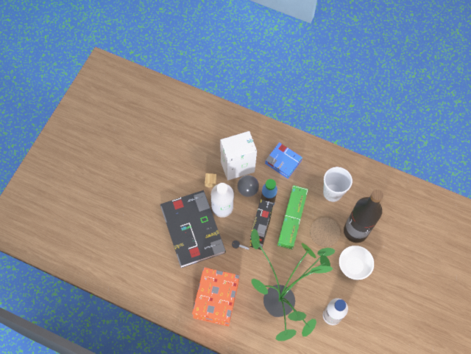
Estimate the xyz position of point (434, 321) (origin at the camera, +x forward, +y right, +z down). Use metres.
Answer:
(1.862, 0.569, 0.411)

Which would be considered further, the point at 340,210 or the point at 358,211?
the point at 340,210

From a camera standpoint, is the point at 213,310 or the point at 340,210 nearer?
the point at 213,310

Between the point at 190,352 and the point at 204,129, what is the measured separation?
104.1 cm

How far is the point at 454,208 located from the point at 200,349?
121.6 cm

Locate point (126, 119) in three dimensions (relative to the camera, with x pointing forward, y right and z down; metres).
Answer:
(2.098, -0.352, -0.186)

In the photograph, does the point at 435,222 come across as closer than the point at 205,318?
No

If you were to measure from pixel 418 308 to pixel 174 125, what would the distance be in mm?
930

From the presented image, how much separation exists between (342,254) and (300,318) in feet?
1.060

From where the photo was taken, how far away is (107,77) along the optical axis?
215.8cm

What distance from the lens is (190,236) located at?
75.87 inches

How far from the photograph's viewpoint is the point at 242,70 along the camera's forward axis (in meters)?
3.178

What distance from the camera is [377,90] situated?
10.321ft

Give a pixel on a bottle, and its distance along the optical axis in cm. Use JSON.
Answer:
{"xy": [335, 311], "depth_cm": 174.6}

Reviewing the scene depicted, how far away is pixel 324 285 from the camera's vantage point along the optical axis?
1.898 meters

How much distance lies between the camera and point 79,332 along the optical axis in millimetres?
2683

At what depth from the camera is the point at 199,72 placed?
3.170 m

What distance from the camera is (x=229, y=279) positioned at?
1.823 metres
